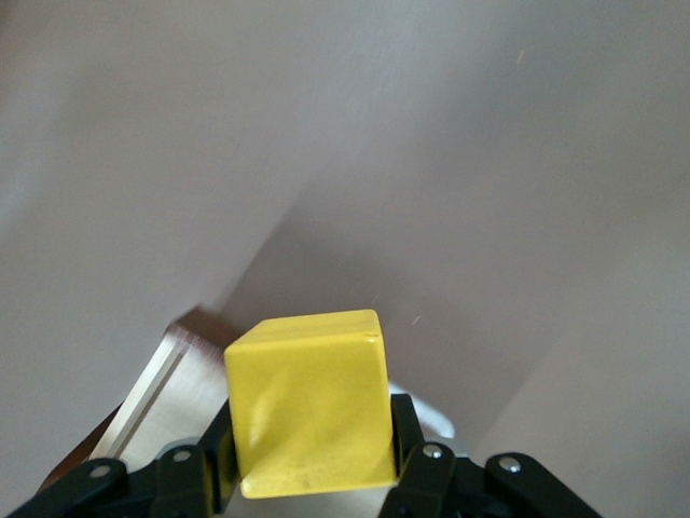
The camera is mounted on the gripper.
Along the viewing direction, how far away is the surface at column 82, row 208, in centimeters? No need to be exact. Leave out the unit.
44

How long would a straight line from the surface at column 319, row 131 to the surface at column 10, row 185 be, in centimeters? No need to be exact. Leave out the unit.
33

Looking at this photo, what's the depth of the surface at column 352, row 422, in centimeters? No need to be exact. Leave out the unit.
13

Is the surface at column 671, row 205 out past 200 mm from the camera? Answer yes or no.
Yes.

